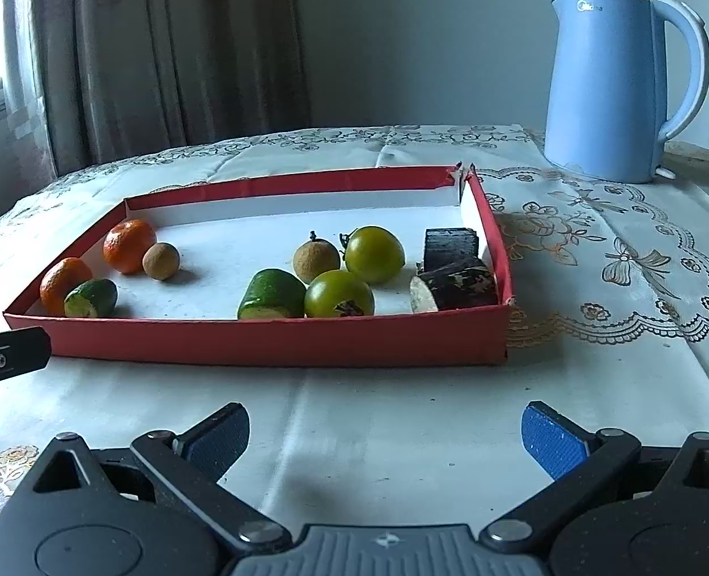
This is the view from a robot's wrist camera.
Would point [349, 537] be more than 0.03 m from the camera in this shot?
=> Yes
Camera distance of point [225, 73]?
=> Around 1.101 m
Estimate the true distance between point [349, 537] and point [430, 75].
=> Around 1.236 m
